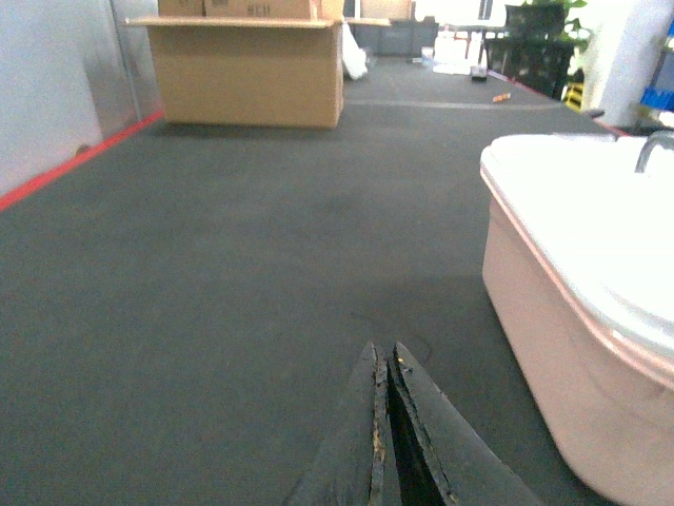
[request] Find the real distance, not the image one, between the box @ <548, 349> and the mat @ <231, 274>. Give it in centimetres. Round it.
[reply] I'd say 35 centimetres.
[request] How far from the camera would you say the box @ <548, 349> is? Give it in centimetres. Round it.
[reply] I'd estimate 30 centimetres.
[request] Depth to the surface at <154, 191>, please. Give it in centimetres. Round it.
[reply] Estimated at 74 centimetres.
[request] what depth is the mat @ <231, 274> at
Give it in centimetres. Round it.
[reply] About 51 centimetres from the camera.
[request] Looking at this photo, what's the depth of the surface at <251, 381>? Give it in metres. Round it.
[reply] Looks like 0.37 metres.
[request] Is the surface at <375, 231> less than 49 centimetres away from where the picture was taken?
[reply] Nope
